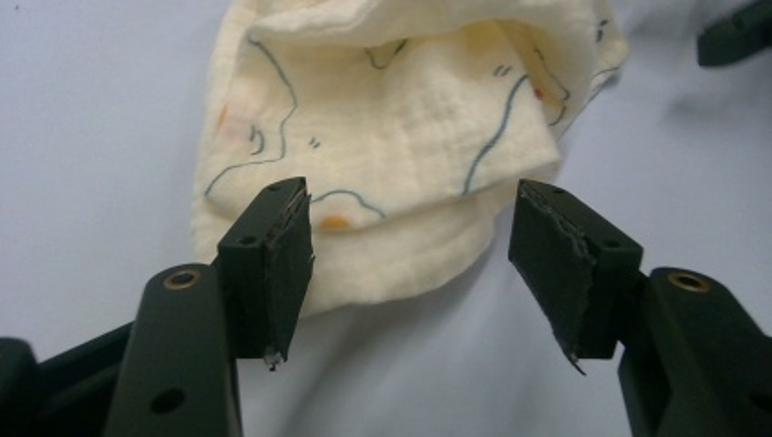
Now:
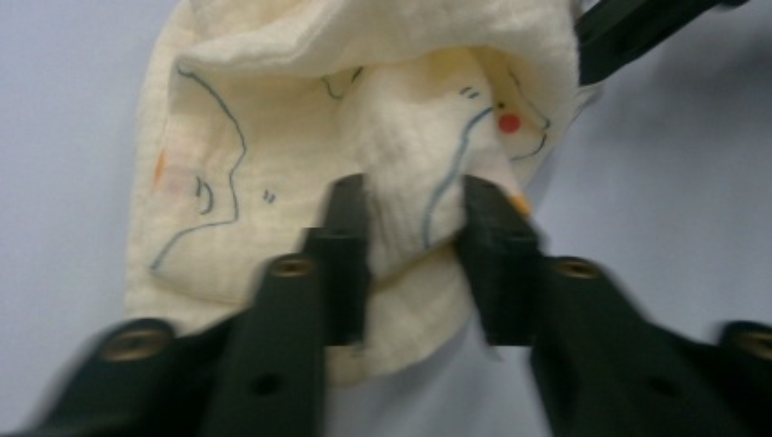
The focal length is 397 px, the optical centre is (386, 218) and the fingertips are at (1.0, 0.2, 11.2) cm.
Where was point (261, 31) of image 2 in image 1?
[318, 8]
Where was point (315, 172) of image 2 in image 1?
[359, 125]
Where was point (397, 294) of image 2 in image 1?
[422, 229]
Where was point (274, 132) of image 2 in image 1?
[322, 94]
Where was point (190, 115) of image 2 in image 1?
[252, 78]
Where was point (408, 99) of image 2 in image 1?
[452, 69]
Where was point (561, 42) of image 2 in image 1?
[581, 17]
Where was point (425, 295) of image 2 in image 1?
[447, 232]
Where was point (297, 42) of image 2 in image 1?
[356, 14]
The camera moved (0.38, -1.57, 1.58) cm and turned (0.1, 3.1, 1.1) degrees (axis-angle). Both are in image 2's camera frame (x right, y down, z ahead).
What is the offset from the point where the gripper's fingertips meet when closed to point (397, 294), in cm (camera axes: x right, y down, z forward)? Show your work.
Match in image 1: (422, 229)
Lens distortion: small
Corrected for the turn = (422, 229) rotated by (-0.1, -3.1, -1.1) degrees = (401, 229)
Disparity in y = 229 - 294 = -65 px
Pixels from centre = 229 - 218 = 11 px
Depth = (focal length × move down - pixels from centre × move ahead) / disparity = (397 × (-1.57) - 11 × 1.58) / (-65) = (-623.29 - 17.38) / (-65) = -640.67 / (-65) = 9.9 cm
Right of the camera = (x - centre x) × depth / focal length = (397 - 386) × 9.9 / 397 = 0.3 cm
Down from the camera = (y - centre y) × depth / focal length = (294 - 218) × 9.9 / 397 = 1.9 cm
From the fingertips = (right, down, depth) - fingertips = (0.3, 1.9, 9.9) - (1.0, 0.2, 11.2) = (-0.7, 1.7, -1.3) cm
Is that point where the fingertips would close? maybe
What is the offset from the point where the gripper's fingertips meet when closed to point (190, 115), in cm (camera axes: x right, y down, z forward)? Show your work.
Match in image 1: (252, 78)
Lens distortion: small
Corrected for the turn = (252, 78) rotated by (-0.1, -3.1, -1.1) degrees = (225, 79)
Disparity in y = 79 - 115 = -36 px
Pixels from centre = 79 - 218 = -139 px
Depth = (focal length × move down - pixels from centre × move ahead) / disparity = (397 × (-1.57) - (-139) × 1.58) / (-36) = (-623.29 - (-219.62)) / (-36) = -403.67 / (-36) = 11.2 cm
Right of the camera = (x - centre x) × depth / focal length = (190 - 386) × 11.2 / 397 = -5.5 cm
Down from the camera = (y - centre y) × depth / focal length = (115 - 218) × 11.2 / 397 = -2.9 cm
From the fingertips = (right, down, depth) - fingertips = (-5.5, -2.9, 11.2) - (1.0, 0.2, 11.2) = (-6.5, -3.1, 0.0) cm
Is that point where the fingertips would close? no
